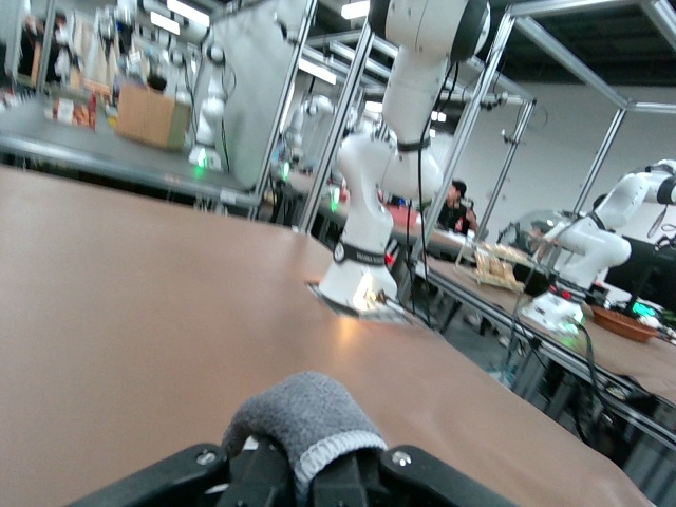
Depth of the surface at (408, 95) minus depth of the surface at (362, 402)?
15.9 cm.
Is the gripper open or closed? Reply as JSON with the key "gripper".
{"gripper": "closed"}
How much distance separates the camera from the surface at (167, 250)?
98.0 cm.
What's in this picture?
A wrist-camera view of a lab with several white robot arms on tables and metal frames, with a grey fabric item held in the gripper over a brown tabletop.
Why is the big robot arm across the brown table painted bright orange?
It isn't orange; that arm is white with some black parts.
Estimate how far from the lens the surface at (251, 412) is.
12.4 cm.
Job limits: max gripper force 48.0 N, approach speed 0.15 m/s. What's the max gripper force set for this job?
The max gripper force is 48.0 N.
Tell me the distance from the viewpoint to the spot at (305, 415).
11.7 cm.
